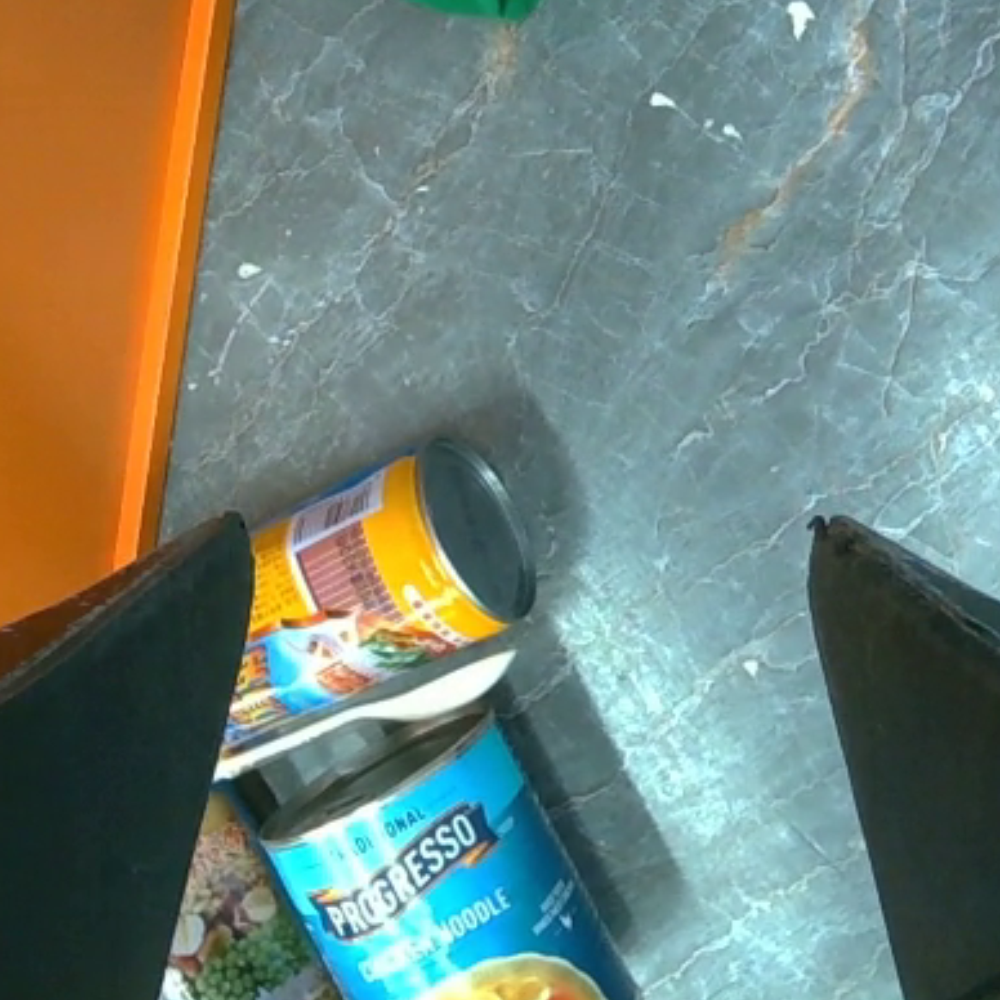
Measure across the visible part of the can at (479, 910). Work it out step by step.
True span ≈ 7.6 cm
Opposite edges: (341, 985), (568, 863)
Span in pixels = √((568 − 341)² + (985 − 863)²) = 258 px
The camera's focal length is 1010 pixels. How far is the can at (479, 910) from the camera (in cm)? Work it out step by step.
Depth = focal length × true span / span in pixels = 1010 × 7.6 / 258 = 29.8 cm
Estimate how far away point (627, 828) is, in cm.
35.3
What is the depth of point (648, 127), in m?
0.319
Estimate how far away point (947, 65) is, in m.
0.291
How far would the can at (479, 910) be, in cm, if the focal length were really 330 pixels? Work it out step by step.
Depth = focal length × true span / span in pixels = 330 × 7.6 / 258 = 9.7 cm
